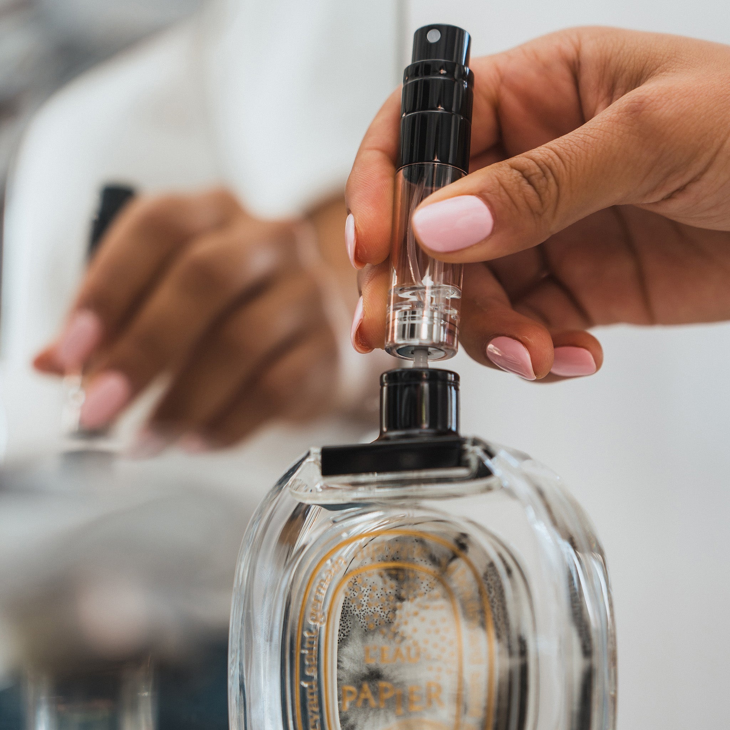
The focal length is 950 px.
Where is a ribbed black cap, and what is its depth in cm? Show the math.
Pixel: (438, 98)
Edge pixels: (433, 160), (442, 23)
Size in pixels = sqrt((442 - 433)**2 + (160 - 23)**2) = 137 px
Real size ~ 2.9 cm
Depth = focal length * real size / size in pixels = 950 * 2.9 / 137 = 20.1 cm
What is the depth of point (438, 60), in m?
0.197
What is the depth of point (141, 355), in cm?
25.7
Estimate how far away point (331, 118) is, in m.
0.284
